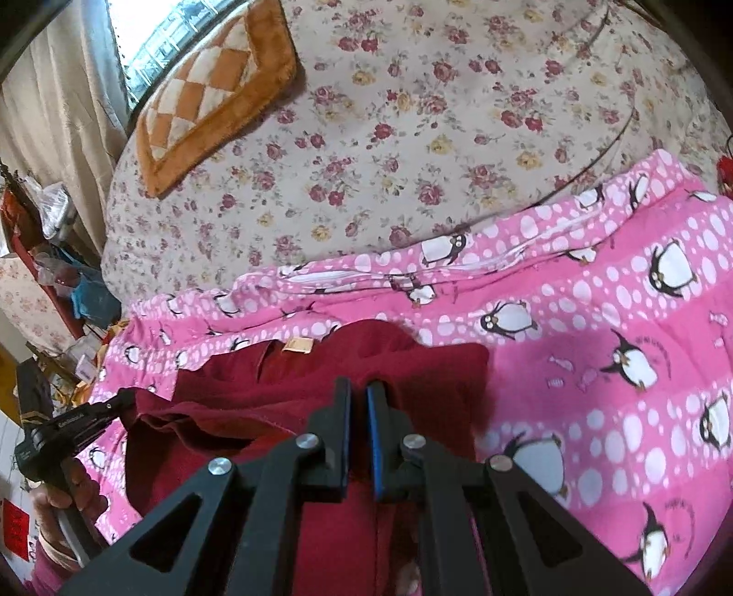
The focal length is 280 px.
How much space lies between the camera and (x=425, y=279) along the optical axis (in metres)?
0.29

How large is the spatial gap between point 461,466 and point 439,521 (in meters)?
0.03

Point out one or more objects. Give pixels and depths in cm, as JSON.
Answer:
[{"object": "floral bed cover", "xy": [434, 137], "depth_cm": 26.1}, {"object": "orange checked cushion", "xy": [216, 91], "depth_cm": 28.6}, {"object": "pink penguin blanket", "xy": [596, 330], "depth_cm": 16.5}, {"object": "small tan label", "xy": [296, 345], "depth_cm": 33.0}, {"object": "dark red garment", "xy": [412, 366], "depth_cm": 18.8}]

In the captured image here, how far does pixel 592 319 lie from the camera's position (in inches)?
6.82

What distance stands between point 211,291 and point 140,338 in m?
0.34

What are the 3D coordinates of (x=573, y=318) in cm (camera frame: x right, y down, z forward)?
(18.7, 0.4, 18.7)

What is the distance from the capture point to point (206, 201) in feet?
1.31

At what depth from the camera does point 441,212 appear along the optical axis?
270mm

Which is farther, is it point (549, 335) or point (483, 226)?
point (483, 226)

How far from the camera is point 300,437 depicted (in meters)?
0.08

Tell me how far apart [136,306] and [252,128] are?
54.4 centimetres

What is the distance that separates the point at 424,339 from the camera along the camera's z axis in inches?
10.25

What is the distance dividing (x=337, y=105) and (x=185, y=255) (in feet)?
1.30

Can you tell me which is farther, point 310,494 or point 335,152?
point 335,152

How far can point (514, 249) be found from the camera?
24.0 centimetres

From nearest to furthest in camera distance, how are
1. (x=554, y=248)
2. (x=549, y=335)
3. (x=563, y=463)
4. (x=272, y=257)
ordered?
(x=563, y=463) → (x=549, y=335) → (x=554, y=248) → (x=272, y=257)

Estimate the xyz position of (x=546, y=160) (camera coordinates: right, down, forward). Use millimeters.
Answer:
(201, -160, 210)

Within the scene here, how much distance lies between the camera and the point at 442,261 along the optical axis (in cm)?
28.2
